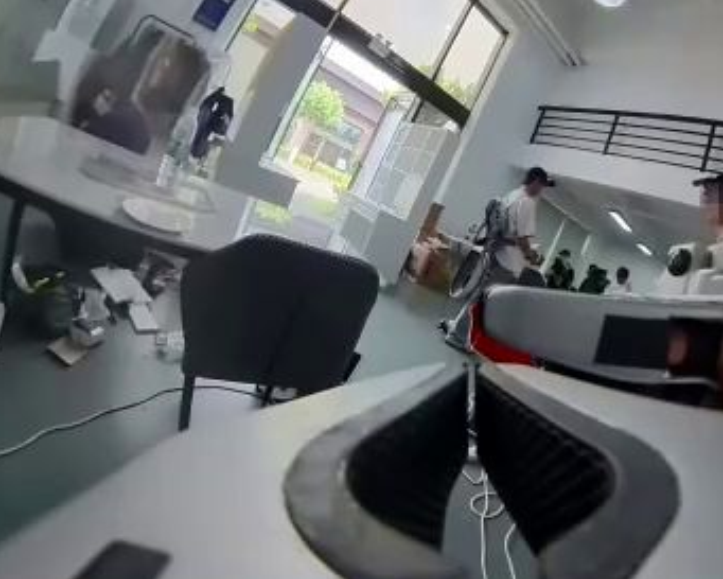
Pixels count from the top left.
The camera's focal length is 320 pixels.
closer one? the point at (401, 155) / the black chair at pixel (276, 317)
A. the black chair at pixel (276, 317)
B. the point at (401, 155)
A

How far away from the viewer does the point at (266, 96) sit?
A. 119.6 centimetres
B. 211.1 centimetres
B

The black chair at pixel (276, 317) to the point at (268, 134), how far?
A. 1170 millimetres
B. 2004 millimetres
B

